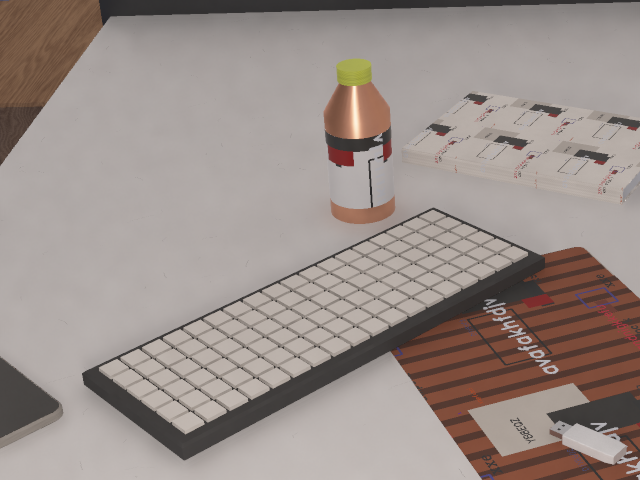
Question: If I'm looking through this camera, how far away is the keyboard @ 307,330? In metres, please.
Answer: Around 1.07 metres.

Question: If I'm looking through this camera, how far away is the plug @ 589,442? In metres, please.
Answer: Around 0.94 metres.

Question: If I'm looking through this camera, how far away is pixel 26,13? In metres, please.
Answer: Around 2.16 metres.

